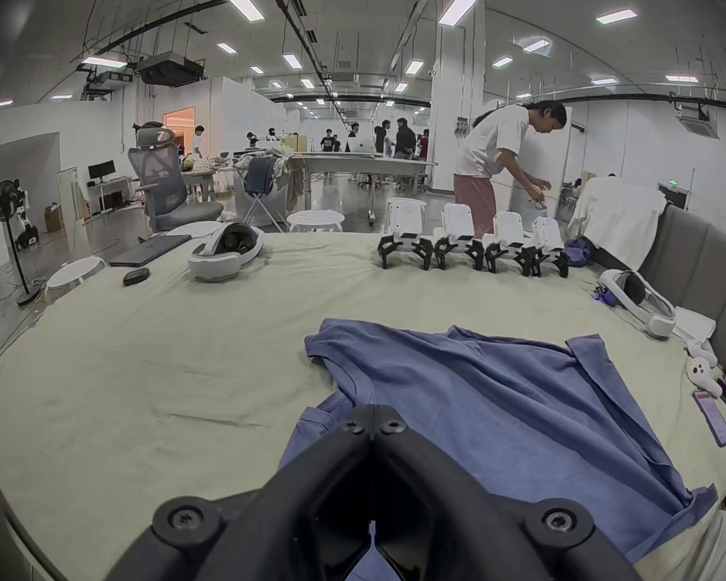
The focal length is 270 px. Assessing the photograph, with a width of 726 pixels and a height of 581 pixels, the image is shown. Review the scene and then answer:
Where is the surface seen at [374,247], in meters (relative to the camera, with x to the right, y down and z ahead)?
(0.037, -0.142, 0.897)

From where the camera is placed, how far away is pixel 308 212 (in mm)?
1485

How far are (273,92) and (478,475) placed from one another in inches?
364.76

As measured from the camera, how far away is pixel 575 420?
0.282m

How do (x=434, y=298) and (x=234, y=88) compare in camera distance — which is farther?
(x=234, y=88)

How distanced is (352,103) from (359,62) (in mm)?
1311

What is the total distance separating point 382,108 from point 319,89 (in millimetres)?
2096

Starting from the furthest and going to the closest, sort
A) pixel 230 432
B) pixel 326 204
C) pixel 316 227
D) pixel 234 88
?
pixel 234 88 → pixel 326 204 → pixel 316 227 → pixel 230 432

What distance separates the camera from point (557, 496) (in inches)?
7.61

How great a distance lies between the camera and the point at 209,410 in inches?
12.00

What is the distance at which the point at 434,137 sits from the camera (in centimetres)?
518.5

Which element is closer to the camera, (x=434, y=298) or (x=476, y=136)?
(x=434, y=298)

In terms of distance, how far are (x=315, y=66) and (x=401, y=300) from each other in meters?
8.396

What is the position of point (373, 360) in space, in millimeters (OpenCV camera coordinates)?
(15, 101, 385)

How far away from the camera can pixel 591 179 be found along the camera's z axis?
848 mm

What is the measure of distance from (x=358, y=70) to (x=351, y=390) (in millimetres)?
8820

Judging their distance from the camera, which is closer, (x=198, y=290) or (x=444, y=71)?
(x=198, y=290)

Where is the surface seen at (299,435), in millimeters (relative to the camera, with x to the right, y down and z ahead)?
(-74, 164, 278)

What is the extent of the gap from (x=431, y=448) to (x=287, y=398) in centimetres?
30.9

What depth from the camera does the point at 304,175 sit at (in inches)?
90.06

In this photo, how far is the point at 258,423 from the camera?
30.0 cm

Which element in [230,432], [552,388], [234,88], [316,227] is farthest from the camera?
[234,88]

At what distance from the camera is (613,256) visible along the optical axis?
75.5 cm
